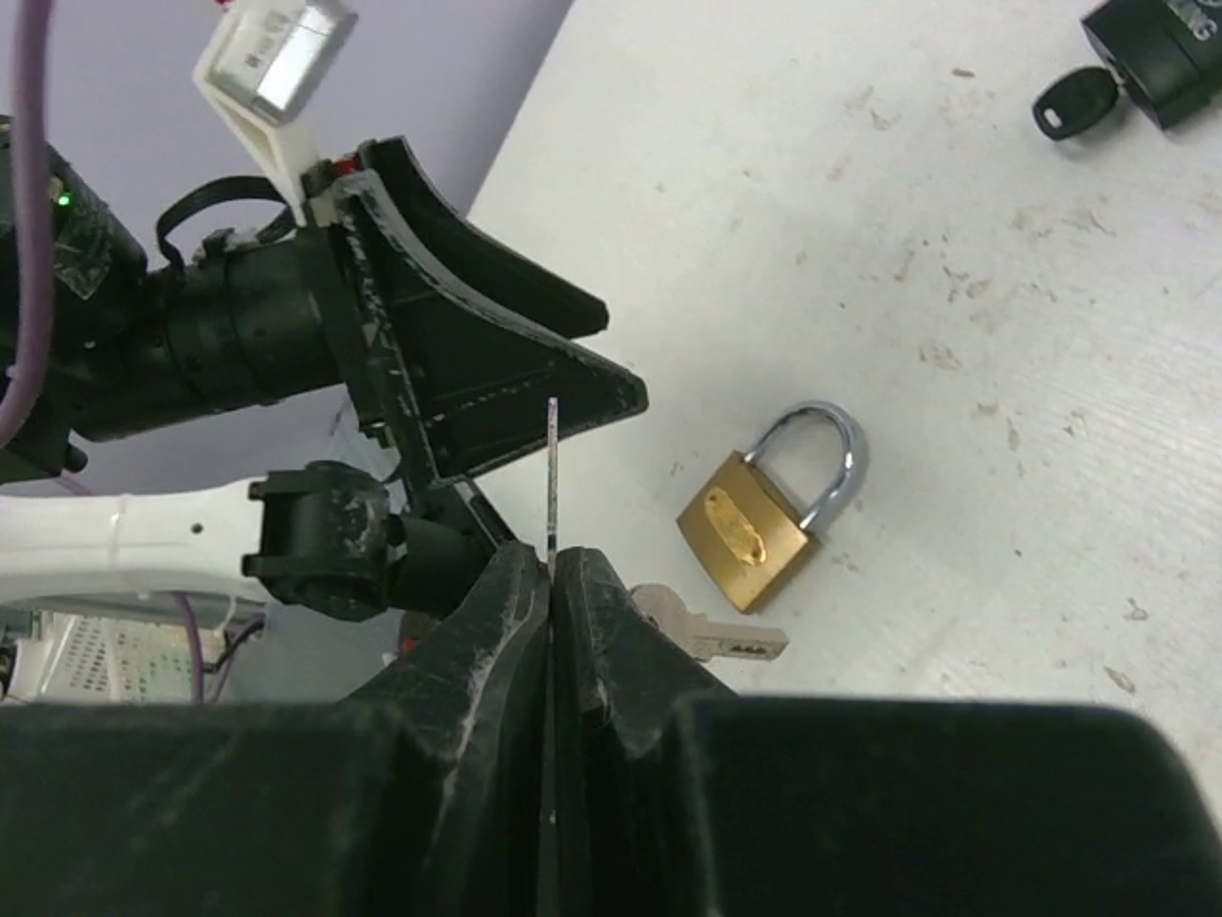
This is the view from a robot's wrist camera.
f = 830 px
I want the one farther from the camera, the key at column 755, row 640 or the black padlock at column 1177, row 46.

the key

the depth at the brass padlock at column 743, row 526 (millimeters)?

402 mm

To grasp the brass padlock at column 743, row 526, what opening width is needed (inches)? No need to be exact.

2 in

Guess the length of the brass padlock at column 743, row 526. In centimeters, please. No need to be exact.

10 cm

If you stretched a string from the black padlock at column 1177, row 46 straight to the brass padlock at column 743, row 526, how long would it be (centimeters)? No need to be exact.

25 cm

